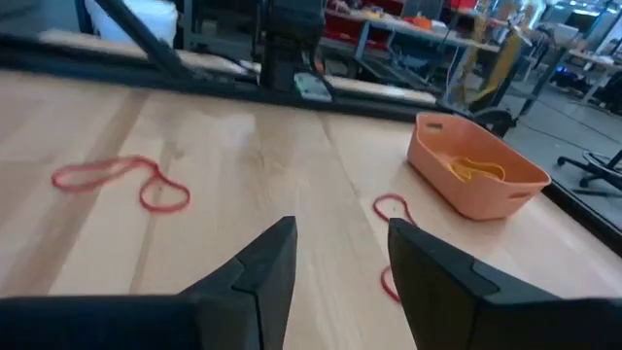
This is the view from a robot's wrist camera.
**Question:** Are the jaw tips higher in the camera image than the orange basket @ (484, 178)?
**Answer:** No.

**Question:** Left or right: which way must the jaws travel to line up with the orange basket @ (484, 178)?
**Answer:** Measured against the claw, the orange basket @ (484, 178) lies right.

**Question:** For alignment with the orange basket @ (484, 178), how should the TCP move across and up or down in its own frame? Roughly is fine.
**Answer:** In the gripper frame, pointing the fingers straight at the orange basket @ (484, 178) calls for a shift of 161 millimetres right and 57 millimetres down.

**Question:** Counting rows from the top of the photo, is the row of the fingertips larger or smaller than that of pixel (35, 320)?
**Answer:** The row number is smaller for the fingertips.

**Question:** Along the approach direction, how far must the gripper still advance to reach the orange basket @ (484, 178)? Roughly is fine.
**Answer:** The fingertips would come level with the orange basket @ (484, 178) after a forward move of 200 millimetres.

